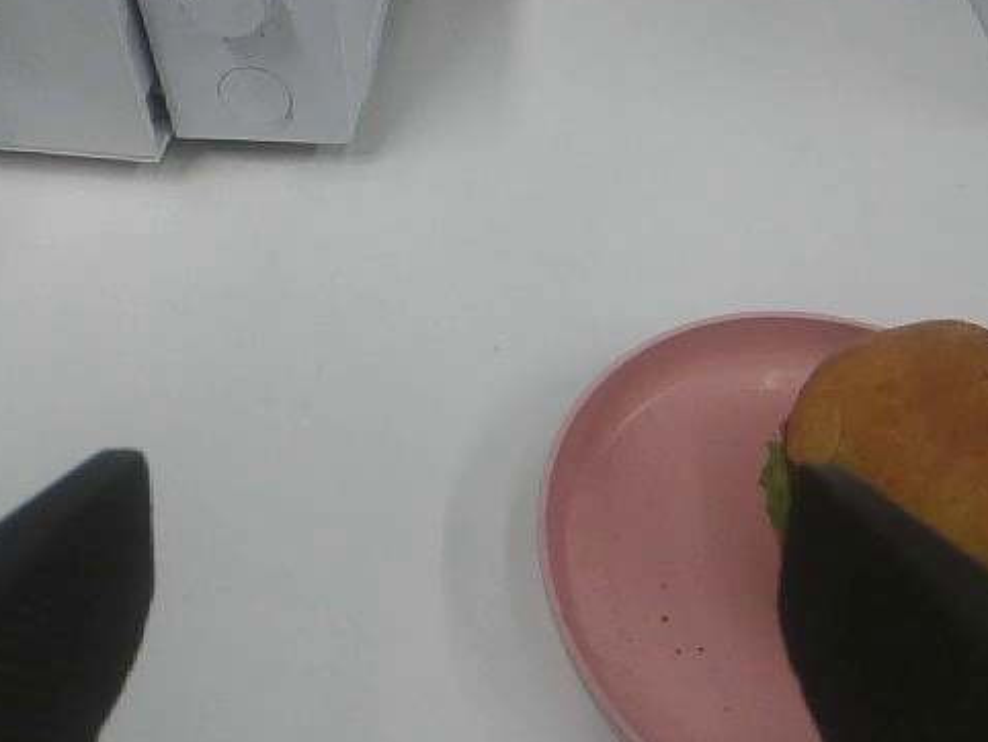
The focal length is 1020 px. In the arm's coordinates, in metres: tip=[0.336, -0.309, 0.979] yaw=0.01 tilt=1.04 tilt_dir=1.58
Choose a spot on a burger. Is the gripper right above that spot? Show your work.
Burger: at (970, 445)
Spot straight below the gripper: below the picture
Offset right in the picture ~ 0.145 m
Offset up in the picture ~ 0.091 m
Picture right, in the arm's axes = (cos(yaw), sin(yaw)) = (cos(0.01), sin(0.01)) = (1.000, 0.010)
Picture up, in the arm's axes = (-sin(yaw), cos(yaw)) = (-0.010, 1.000)
Move = offset right * picture right + offset up * picture up = 0.145 * (1.000, 0.010) + 0.091 * (-0.010, 1.000) = (0.144, 0.092) m
Goal = tip + move = (0.336, -0.309) + (0.144, 0.092) = (0.480, -0.217) m
Distance to move = sqrt(0.144**2 + 0.092**2) = 0.171 m
Lined up (within 0.02 m)? 0.171 >= 0.02, so no
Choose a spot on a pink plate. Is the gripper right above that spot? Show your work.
Pink plate: at (642, 525)
Spot straight below the gripper: below the picture
Offset right in the picture ~ 0.069 m
Offset up in the picture ~ 0.110 m
Picture right, in the arm's axes = (cos(yaw), sin(yaw)) = (cos(0.01), sin(0.01)) = (1.000, 0.010)
Picture up, in the arm's axes = (-sin(yaw), cos(yaw)) = (-0.010, 1.000)
Move = offset right * picture right + offset up * picture up = 0.069 * (1.000, 0.010) + 0.110 * (-0.010, 1.000) = (0.068, 0.111) m
Goal = tip + move = (0.336, -0.309) + (0.068, 0.111) = (0.404, -0.198) m
Distance to move = sqrt(0.068**2 + 0.111**2) = 0.130 m
Lined up (within 0.02 m)? 0.130 >= 0.02, so no
